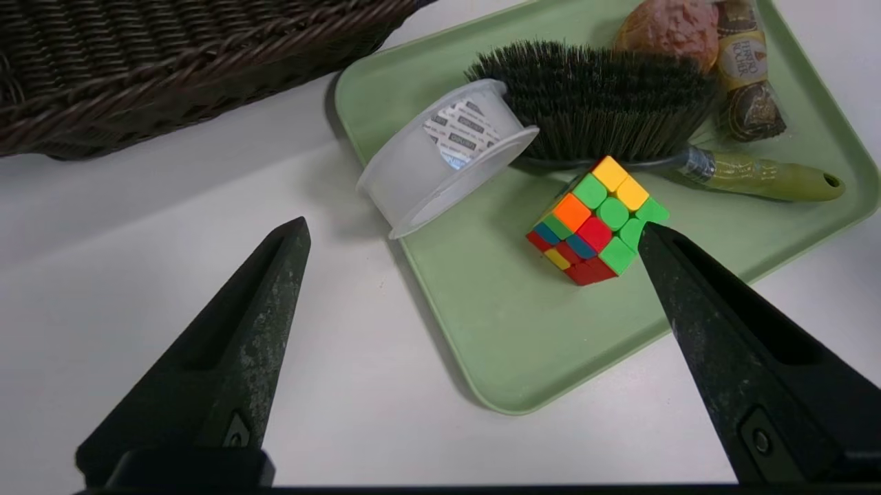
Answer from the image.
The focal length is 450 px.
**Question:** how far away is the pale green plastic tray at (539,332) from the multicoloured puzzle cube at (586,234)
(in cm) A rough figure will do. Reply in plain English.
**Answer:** The distance separating the multicoloured puzzle cube at (586,234) and the pale green plastic tray at (539,332) is roughly 8 cm.

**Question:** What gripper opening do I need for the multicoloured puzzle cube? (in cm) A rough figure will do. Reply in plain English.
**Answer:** To grasp the multicoloured puzzle cube, the gripper must open about 7 cm.

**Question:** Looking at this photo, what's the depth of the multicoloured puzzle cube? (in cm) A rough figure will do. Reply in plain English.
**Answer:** From where the picture was taken, the multicoloured puzzle cube is about 26 cm away.

